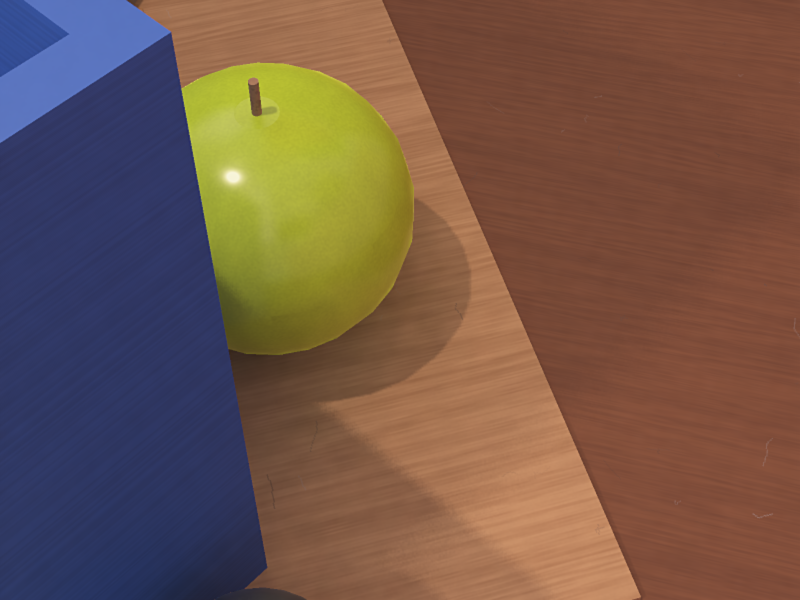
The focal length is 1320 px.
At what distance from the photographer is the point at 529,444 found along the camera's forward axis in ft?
1.115

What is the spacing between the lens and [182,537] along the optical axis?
275 millimetres

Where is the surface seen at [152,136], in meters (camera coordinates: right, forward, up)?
(-0.036, 0.193, 0.024)

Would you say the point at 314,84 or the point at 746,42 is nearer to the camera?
the point at 314,84

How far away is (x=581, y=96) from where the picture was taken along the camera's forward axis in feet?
1.375

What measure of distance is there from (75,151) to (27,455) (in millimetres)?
59

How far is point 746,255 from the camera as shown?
38.0 cm

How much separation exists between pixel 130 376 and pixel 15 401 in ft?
0.082

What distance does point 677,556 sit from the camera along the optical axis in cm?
32.3

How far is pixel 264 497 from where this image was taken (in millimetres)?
330

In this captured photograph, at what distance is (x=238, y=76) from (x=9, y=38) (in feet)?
0.415

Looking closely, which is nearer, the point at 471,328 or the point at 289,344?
the point at 289,344

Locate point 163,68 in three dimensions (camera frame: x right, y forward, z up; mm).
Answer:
(-33, 186, 33)

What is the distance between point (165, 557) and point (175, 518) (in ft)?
0.039

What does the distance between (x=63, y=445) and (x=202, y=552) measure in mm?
73

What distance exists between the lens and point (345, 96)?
326 mm

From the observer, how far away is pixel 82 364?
0.696 ft

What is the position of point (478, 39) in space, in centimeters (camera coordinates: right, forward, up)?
(2.6, 43.5, 8.6)

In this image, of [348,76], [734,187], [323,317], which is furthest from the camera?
[348,76]

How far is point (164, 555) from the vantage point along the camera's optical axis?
0.896ft

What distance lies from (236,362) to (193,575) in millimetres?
79

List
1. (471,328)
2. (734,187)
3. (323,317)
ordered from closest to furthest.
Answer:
(323,317)
(471,328)
(734,187)

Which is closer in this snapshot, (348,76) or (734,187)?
(734,187)
